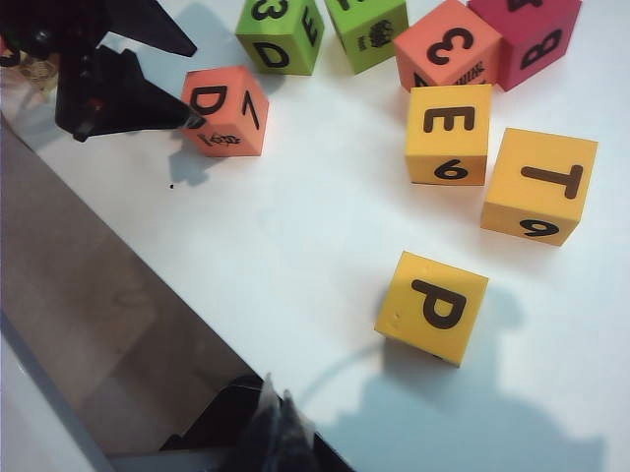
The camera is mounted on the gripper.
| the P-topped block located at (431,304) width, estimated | 2.0 in |
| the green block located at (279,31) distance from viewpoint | 13.6 in |
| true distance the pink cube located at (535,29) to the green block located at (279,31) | 7.1 in |
